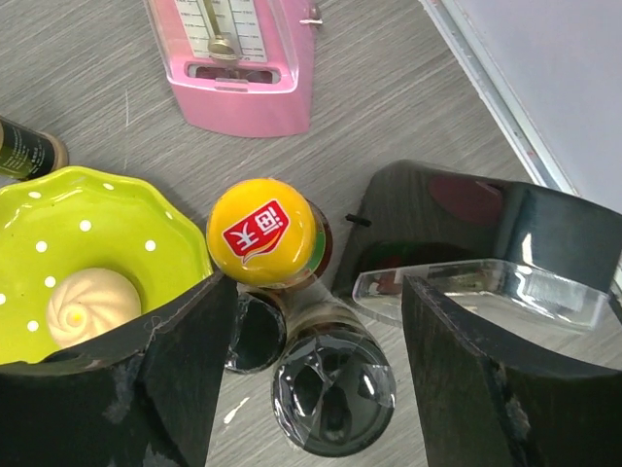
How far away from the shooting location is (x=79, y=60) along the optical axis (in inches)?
12.79

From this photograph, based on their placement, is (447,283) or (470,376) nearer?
(470,376)

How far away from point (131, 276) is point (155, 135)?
10.7 centimetres

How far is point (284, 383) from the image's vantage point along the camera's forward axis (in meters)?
0.203

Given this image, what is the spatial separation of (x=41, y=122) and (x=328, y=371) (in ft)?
0.944

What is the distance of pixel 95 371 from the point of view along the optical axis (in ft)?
0.202

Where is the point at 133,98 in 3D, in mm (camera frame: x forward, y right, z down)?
(323, -134, -102)

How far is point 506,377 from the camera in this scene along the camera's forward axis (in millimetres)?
64

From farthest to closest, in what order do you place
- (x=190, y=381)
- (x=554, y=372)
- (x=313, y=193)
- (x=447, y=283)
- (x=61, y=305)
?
(x=313, y=193), (x=61, y=305), (x=447, y=283), (x=190, y=381), (x=554, y=372)

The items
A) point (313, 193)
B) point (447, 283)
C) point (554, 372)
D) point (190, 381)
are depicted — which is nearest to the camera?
point (554, 372)

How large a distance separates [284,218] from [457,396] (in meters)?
0.071

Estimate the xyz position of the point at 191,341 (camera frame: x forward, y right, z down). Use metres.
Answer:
(0.101, -0.028, 0.026)

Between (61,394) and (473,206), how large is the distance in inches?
4.90

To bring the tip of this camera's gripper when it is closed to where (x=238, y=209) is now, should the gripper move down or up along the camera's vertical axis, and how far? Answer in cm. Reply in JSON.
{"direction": "up", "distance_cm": 2.5}

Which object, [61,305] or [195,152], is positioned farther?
[195,152]

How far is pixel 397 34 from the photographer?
12.76 inches

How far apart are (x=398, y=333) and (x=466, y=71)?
0.209 m

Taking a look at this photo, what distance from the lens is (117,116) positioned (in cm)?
32.3

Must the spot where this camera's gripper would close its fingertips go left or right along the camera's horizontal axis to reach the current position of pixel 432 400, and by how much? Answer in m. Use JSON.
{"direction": "right", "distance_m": 0.029}

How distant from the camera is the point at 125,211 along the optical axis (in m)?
0.309

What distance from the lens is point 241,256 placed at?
0.423 feet

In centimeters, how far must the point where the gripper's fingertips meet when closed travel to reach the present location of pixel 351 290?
11.6

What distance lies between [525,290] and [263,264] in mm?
77

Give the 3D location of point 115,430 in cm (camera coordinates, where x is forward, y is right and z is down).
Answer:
(6.6, -3.0, 3.1)

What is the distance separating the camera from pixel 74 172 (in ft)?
0.975

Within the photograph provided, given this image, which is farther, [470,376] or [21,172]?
[21,172]

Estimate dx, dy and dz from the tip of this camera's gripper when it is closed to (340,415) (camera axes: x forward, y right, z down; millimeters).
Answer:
(49, 12, 69)
